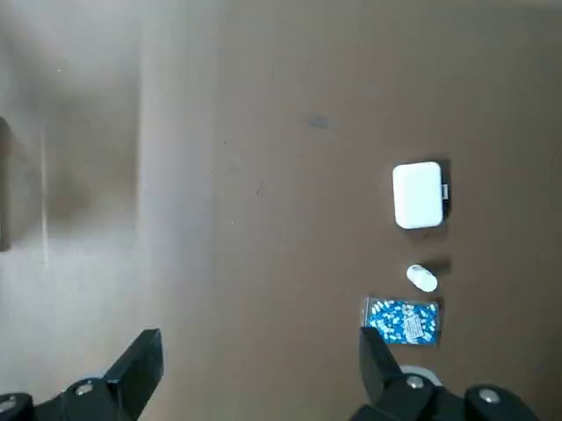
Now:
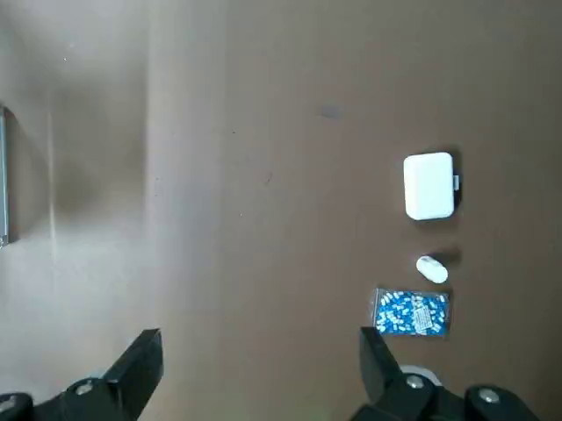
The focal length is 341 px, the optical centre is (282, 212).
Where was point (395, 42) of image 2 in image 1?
[384, 54]
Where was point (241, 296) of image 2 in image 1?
[232, 304]
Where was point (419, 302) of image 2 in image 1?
[409, 310]
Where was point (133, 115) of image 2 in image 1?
[126, 125]
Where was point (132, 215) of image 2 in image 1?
[124, 223]
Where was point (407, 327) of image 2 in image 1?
[398, 336]
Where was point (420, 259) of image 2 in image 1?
[410, 268]
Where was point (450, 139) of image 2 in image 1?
[440, 148]
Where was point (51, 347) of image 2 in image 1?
[42, 355]
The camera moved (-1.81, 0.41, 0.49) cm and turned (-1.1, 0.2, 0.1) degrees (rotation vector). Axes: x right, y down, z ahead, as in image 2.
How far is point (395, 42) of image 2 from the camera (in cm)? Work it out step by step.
In image 1: (384, 54)
Lens distortion: small
Corrected for the turn = (384, 54) rotated by (1.1, -0.2, -0.1) degrees = (383, 46)
Parallax in x = 383 - 395 = -12 px
Pixels from centre = 383 - 282 = 101 px
Depth = (focal length · move right - pixels from centre · move ahead) / parallax = (341 · (-1.81) - 101 · 0.49) / (-12) = (-617.21 - 49.49) / (-12) = -666.7 / (-12) = 55.6 cm
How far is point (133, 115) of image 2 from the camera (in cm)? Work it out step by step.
In image 1: (126, 125)
Lens distortion: small
Corrected for the turn = (126, 125) rotated by (1.1, -0.2, -0.1) degrees = (124, 118)
Parallax in x = 124 - 133 = -9 px, too small to triangulate
Estimated depth ≈ 56.7 cm
